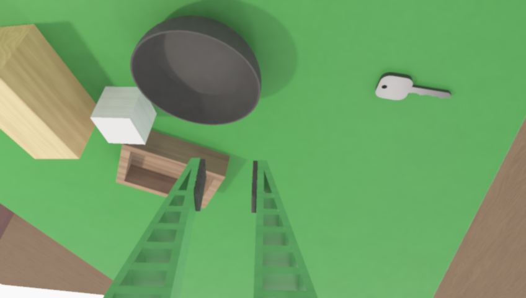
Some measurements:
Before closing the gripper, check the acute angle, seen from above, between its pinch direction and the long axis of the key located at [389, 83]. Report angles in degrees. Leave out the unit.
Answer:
3
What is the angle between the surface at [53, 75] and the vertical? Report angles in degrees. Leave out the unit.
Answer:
0
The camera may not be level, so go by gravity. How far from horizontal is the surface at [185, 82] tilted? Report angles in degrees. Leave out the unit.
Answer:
0
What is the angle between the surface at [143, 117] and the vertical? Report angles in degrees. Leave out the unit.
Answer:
0
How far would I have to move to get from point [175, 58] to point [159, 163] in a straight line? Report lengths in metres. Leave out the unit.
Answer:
0.16
